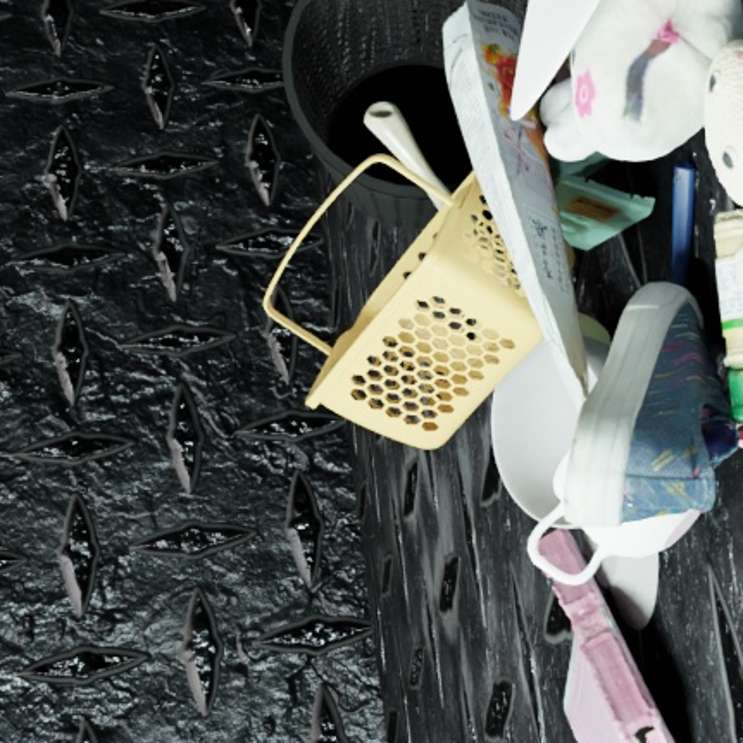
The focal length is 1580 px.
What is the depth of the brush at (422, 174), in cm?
118.6
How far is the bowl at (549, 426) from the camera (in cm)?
109.9
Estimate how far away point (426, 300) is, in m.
1.028
